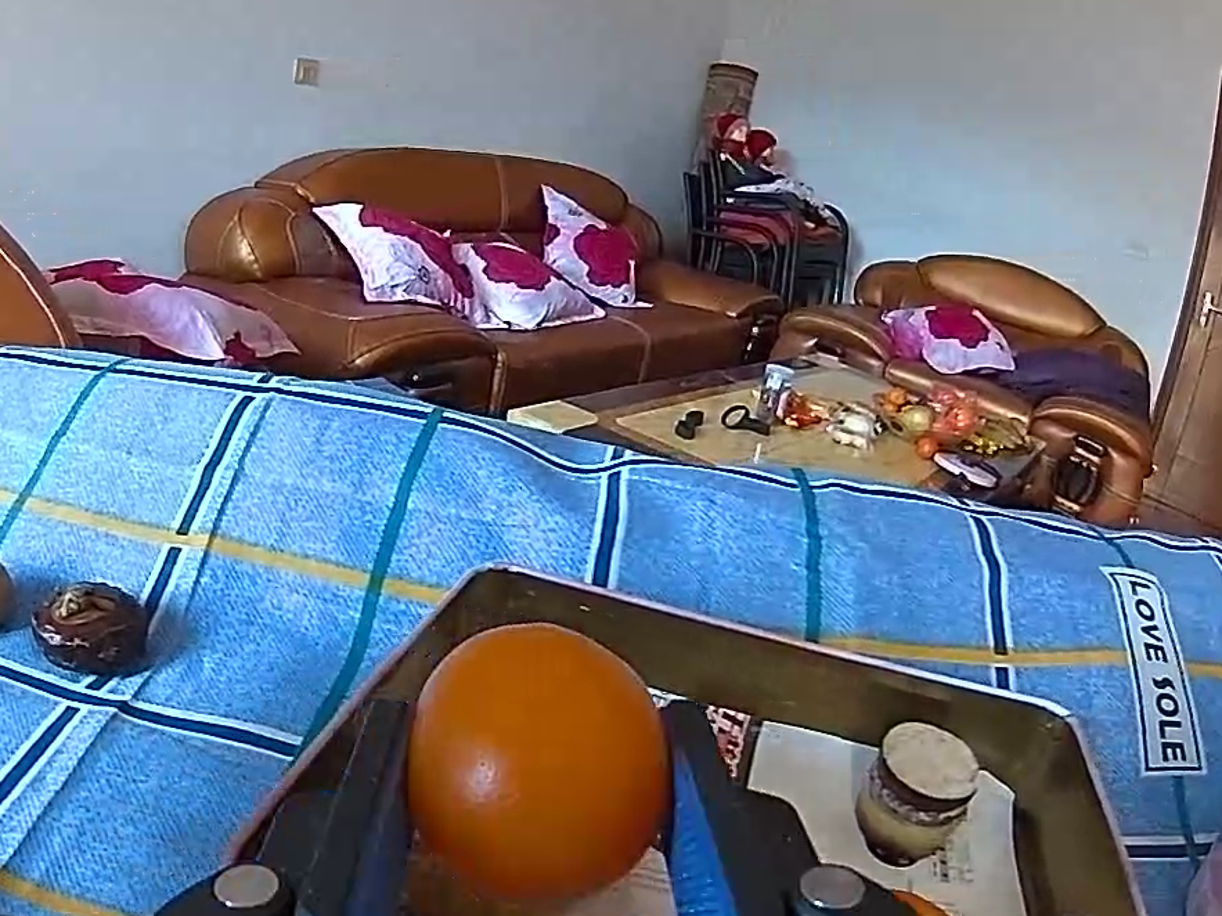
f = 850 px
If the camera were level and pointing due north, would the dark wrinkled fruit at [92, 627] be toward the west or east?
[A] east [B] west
B
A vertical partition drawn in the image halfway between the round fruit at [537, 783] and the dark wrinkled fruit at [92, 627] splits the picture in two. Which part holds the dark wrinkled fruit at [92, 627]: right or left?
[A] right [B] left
B
